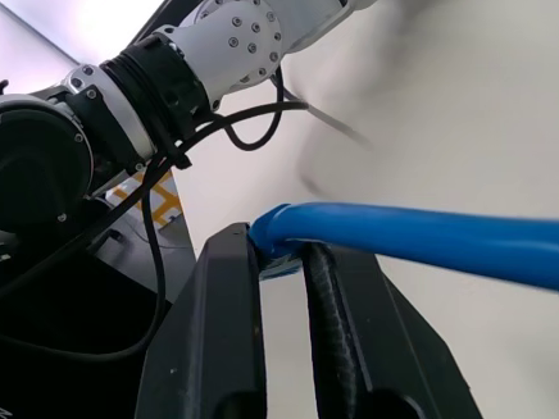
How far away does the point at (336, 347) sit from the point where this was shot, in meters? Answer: About 0.068 m.
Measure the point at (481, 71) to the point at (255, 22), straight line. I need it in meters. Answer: About 0.132 m.
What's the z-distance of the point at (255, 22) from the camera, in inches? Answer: About 11.9 in.
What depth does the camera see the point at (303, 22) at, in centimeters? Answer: About 32.3 cm.
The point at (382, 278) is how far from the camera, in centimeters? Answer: About 7.5 cm.
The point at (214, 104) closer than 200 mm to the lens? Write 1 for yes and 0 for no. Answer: 0
